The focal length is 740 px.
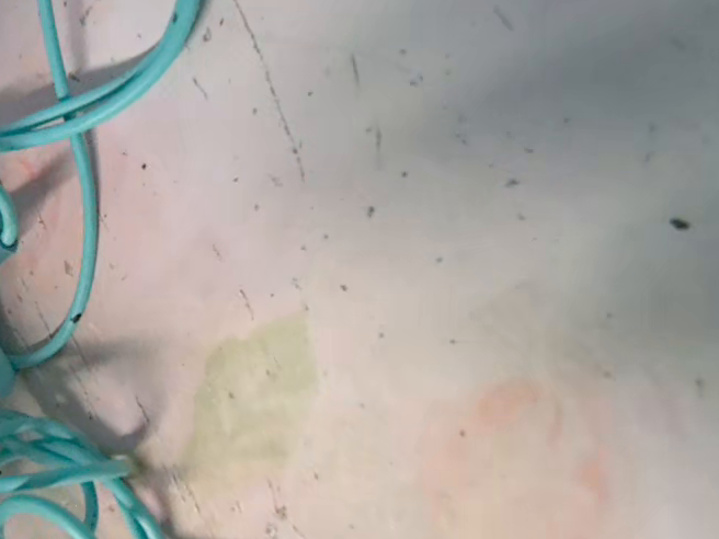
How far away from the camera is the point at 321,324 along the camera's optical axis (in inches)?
6.51

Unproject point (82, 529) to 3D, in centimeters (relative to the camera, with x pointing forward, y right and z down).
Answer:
(17.8, -7.1, 6.3)

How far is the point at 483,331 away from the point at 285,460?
0.054m

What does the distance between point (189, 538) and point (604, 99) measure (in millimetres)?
131

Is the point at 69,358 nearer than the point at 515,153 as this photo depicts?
No

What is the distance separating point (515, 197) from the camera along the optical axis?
149 millimetres

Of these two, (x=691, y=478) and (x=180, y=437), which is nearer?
(x=691, y=478)

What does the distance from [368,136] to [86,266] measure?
0.085m

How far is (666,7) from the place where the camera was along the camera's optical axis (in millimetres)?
138

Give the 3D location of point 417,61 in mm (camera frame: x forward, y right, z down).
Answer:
(154, 10, -38)

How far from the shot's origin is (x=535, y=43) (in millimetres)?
146

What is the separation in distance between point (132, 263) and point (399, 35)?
8.4 cm

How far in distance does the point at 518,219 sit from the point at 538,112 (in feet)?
0.061

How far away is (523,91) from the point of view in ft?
0.483

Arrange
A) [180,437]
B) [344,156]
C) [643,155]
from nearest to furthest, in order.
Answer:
[643,155] < [344,156] < [180,437]

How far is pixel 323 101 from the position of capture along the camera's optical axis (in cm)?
16.2

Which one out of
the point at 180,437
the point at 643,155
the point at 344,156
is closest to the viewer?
the point at 643,155

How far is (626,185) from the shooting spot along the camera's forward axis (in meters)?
0.142

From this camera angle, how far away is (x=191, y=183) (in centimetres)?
17.7

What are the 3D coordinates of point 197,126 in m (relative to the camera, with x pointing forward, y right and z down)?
(0.175, -0.039, -0.032)

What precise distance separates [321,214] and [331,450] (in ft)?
0.160

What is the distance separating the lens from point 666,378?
14.1 cm

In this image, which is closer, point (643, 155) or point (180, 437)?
point (643, 155)
